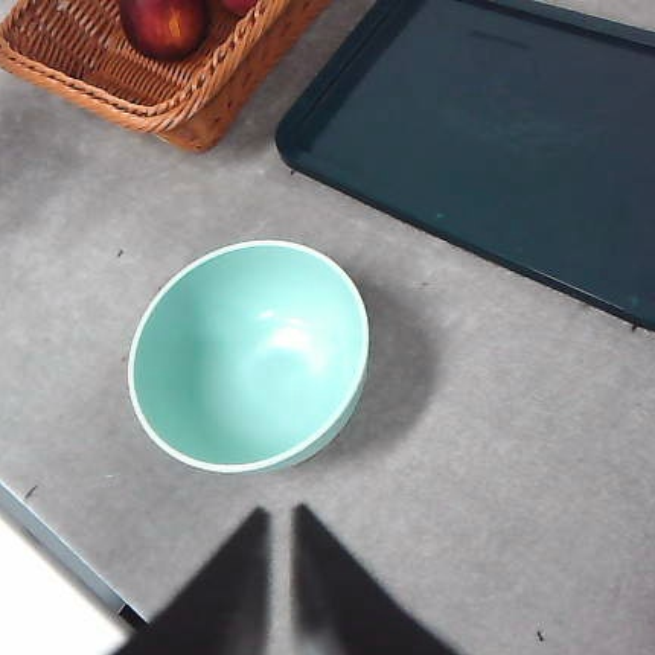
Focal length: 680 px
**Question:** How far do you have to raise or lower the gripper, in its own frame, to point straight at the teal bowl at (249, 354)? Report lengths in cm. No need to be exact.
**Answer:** down by 6

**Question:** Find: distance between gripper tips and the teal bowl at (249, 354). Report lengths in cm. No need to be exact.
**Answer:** 26

